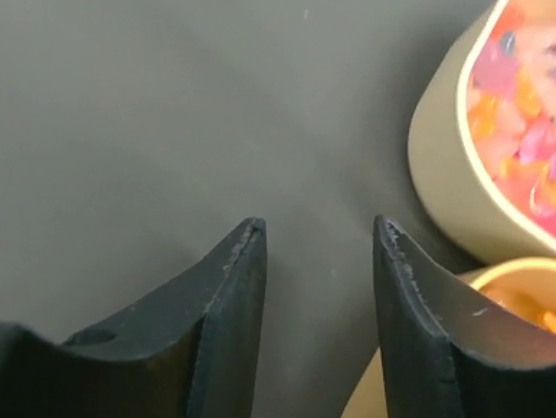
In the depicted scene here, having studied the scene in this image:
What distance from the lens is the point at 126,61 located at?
18.4 cm

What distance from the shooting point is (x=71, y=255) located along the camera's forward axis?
167 millimetres

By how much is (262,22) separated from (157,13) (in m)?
0.04

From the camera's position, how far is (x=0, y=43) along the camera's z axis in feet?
0.57

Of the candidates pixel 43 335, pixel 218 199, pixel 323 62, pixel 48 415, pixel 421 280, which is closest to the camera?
pixel 48 415

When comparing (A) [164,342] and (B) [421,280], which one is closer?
(A) [164,342]

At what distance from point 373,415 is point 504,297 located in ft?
0.21

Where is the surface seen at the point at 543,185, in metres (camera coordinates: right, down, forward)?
(0.090, -0.008, 0.184)

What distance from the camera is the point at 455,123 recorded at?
0.16 m

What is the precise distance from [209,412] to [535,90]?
0.16 metres

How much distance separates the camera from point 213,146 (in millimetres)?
185

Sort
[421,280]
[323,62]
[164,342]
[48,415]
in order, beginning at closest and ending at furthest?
[48,415], [164,342], [421,280], [323,62]

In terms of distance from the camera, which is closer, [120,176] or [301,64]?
[120,176]

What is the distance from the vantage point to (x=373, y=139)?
0.657ft

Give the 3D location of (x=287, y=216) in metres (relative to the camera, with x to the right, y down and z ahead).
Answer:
(0.003, 0.002, 0.186)

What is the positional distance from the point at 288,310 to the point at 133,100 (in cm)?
8.3

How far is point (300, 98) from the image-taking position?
19.6 centimetres

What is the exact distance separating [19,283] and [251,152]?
0.257ft

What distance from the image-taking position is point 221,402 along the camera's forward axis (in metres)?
0.09

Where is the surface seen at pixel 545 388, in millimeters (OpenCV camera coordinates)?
(21, 14, 44)

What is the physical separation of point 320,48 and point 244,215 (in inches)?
2.74

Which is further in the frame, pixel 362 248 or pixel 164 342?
pixel 362 248

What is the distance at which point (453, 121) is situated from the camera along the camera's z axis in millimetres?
162
